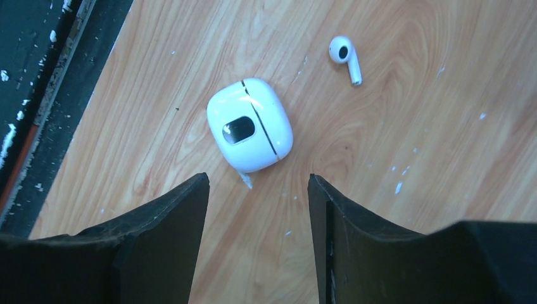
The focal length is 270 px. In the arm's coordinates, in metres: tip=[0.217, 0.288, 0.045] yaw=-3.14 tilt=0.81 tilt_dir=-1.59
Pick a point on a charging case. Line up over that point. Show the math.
Charging case: pixel (247, 116)
Spot straight below the gripper: (256, 174)
Error right in the picture ~ -0.004 m
Error up in the picture ~ 0.037 m
Picture right, in the arm's axes = (cos(yaw), sin(yaw)) = (cos(-3.14), sin(-3.14)) = (-1.000, -0.002)
Picture up, in the arm's axes = (-sin(yaw), cos(yaw)) = (0.002, -1.000)
Move = error right * picture right + error up * picture up = -0.004 * (-1.000, -0.002) + 0.037 * (0.002, -1.000) = (0.004, -0.037) m
Target = tip + move = (0.217, 0.288) + (0.004, -0.037) = (0.221, 0.251) m
Distance to move = sqrt(0.004**2 + (-0.037)**2) = 0.037 m
Lined up to begin with (within 0.02 m)? 0.037 >= 0.02, so no
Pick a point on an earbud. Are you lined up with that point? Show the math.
Earbud: pixel (342, 50)
Spot straight below the gripper: (256, 174)
Error right in the picture ~ 0.052 m
Error up in the picture ~ 0.076 m
Picture right, in the arm's axes = (cos(yaw), sin(yaw)) = (cos(-3.14), sin(-3.14)) = (-1.000, -0.002)
Picture up, in the arm's axes = (-sin(yaw), cos(yaw)) = (0.002, -1.000)
Move = error right * picture right + error up * picture up = 0.052 * (-1.000, -0.002) + 0.076 * (0.002, -1.000) = (-0.052, -0.076) m
Target = tip + move = (0.217, 0.288) + (-0.052, -0.076) = (0.165, 0.212) m
Distance to move = sqrt((-0.052)**2 + (-0.076)**2) = 0.092 m
Lined up (within 0.02 m)? 0.092 >= 0.02, so no
